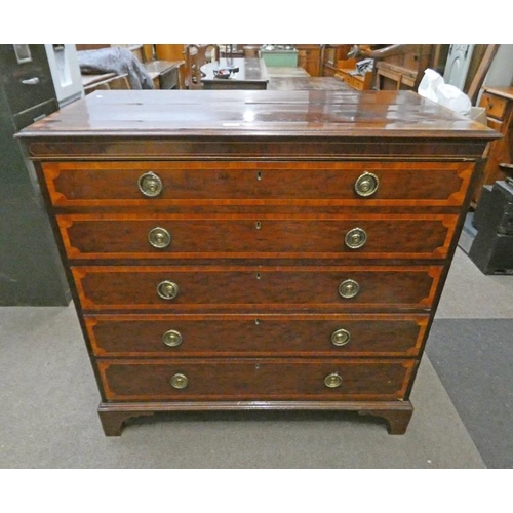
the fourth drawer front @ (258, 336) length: 0.92 meters
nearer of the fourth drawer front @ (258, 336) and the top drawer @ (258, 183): The top drawer
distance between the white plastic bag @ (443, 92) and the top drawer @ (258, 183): 1.71 meters
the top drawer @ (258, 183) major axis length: 0.99 meters
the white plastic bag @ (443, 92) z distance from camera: 2.71 meters
